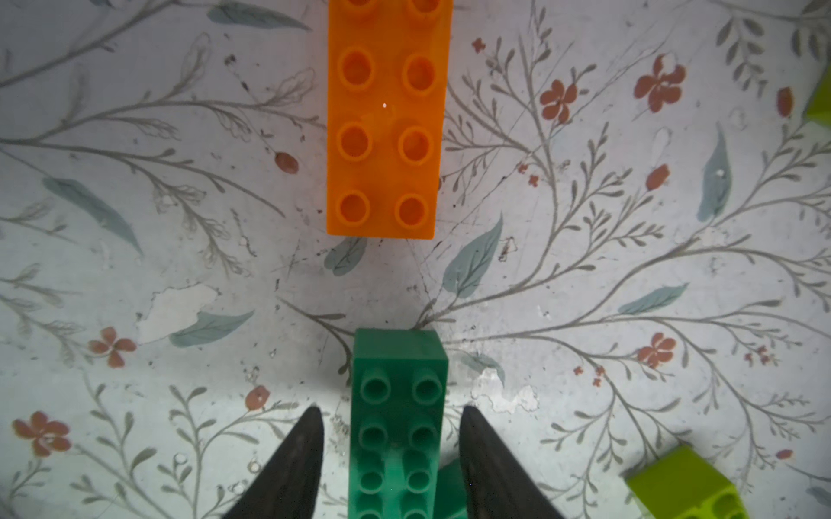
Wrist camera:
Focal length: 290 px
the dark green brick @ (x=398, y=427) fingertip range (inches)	0.1
